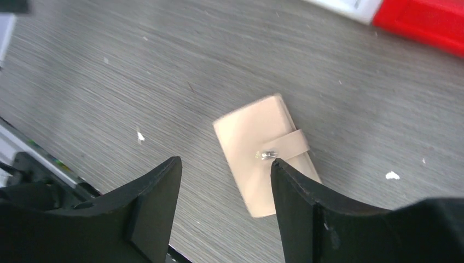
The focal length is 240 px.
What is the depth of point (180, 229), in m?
0.282
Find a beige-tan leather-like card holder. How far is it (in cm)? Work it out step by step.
Pixel: (260, 137)
Edges: (231, 171), (305, 140)
Size in the image = √((305 - 231)² + (171 - 140)²) = 80 px
True size ≈ 7.9 cm
Depth = focal length × true size / size in the image = 240 × 7.9 / 80 = 23.7 cm
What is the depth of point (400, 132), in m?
0.209
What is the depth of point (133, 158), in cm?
30.7
